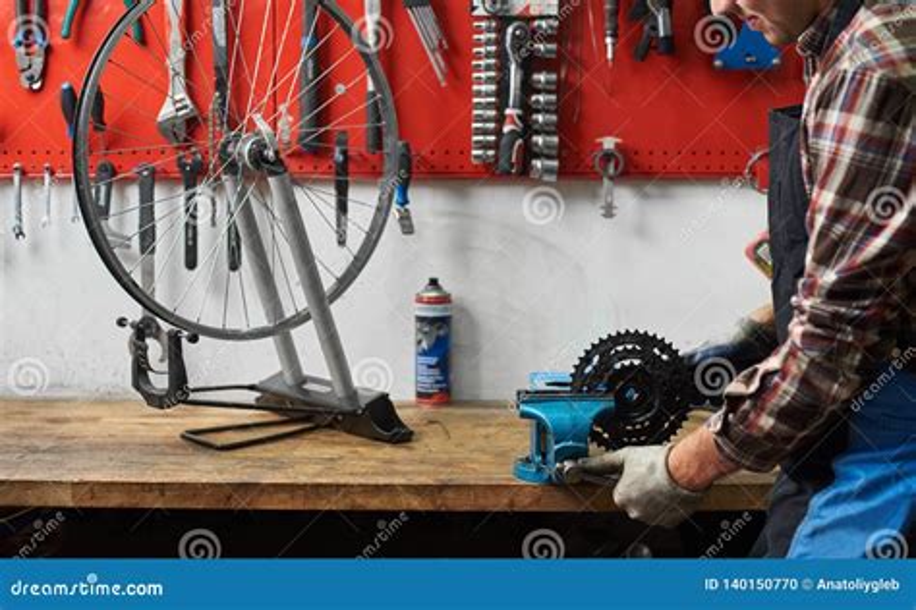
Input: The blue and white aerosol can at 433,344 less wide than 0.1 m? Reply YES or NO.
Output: YES
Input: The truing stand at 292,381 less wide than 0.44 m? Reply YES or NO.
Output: YES
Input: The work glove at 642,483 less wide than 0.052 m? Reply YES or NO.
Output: NO
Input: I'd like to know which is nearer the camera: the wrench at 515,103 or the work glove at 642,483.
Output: work glove
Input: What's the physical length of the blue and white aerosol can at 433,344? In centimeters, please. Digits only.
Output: 23.1
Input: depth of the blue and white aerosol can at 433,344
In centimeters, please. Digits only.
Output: 291.4
